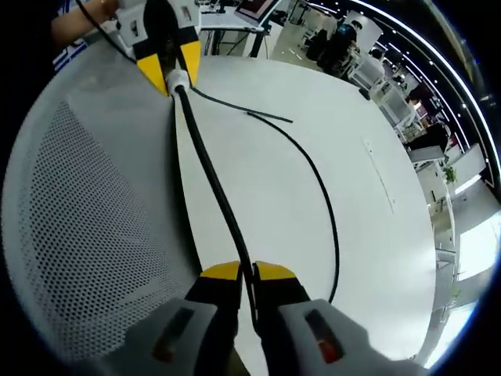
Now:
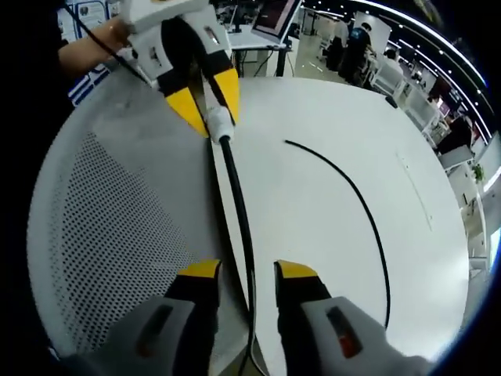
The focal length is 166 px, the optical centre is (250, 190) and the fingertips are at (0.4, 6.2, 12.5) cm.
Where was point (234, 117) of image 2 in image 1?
[192, 80]
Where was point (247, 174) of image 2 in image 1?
[208, 141]
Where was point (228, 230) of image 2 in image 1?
[185, 201]
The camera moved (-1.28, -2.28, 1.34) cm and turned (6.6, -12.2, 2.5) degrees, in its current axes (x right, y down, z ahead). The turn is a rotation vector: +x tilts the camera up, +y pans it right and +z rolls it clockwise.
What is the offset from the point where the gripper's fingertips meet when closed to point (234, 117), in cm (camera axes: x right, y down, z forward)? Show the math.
Match in image 1: (192, 80)
Lens distortion: too large to triangulate
Estimated depth ~ 13.1 cm
Right of the camera ~ -1.3 cm
Down from the camera ~ -6.2 cm
Offset = (right, down, depth) - fingertips = (-1.3, -6.2, 13.1) - (0.4, 6.2, 12.5) = (-1.7, -12.4, 0.6) cm
Would closing now pinch that exact spot? no
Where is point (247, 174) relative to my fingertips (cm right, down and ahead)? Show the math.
Match in image 1: (208, 141)
Lens distortion: small
Corrected for the turn = (208, 141) rotated by (-6.6, 12.2, -2.5) degrees = (243, 163)
Parallax in y = 163 - 174 = -11 px
Pixels from centre = 163 - 190 = -27 px
Depth = (focal length * move down - pixels from centre * move ahead) / parallax = (166 * (-2.28) - (-27) * 1.34) / (-11) = (-378.48 - (-36.18)) / (-11) = -342.3 / (-11) = 31.1 cm
Right of the camera ~ -0.4 cm
Down from the camera ~ -3.1 cm
Offset = (right, down, depth) - fingertips = (-0.4, -3.1, 31.1) - (0.4, 6.2, 12.5) = (-0.8, -9.3, 18.6) cm
Would closing now pinch that exact spot? no
